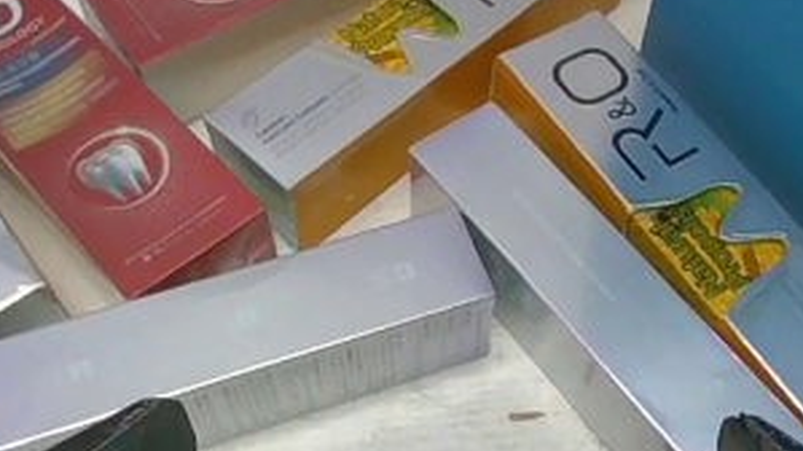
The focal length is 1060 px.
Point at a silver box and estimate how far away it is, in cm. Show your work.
Location: (267, 342)
Edges: (197, 284), (241, 433)
Size in the image = √((241 − 197)² + (433 − 284)²) = 155 px
Actual size ≈ 5.2 cm
Depth = focal length × actual size ÷ size in the image = 1060 × 5.2 ÷ 155 = 35.6 cm
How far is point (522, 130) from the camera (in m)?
0.39
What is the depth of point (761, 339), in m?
0.34
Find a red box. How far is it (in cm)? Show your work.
Location: (100, 151)
Edges: (9, 161), (117, 60)
Size in the image = √((117 − 9)² + (161 − 60)²) = 148 px
Actual size ≈ 5.4 cm
Depth = focal length × actual size ÷ size in the image = 1060 × 5.4 ÷ 148 = 38.7 cm
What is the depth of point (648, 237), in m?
0.36
